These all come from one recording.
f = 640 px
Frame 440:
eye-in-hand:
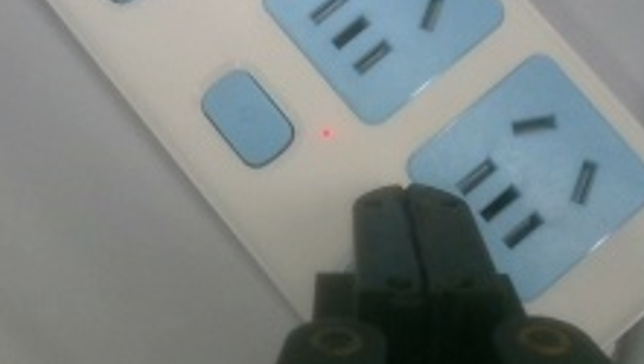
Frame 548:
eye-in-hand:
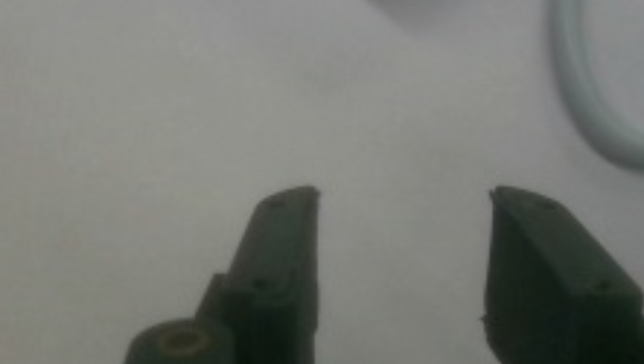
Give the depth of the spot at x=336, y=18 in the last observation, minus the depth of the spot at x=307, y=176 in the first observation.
55 mm

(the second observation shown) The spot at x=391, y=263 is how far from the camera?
~153 mm

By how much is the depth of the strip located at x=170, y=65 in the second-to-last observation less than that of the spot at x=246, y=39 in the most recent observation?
53 mm

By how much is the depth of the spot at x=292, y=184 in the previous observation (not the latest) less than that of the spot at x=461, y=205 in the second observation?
36 mm

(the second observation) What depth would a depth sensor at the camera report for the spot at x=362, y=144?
~162 mm

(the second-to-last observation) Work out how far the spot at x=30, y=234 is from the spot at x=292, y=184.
~73 mm

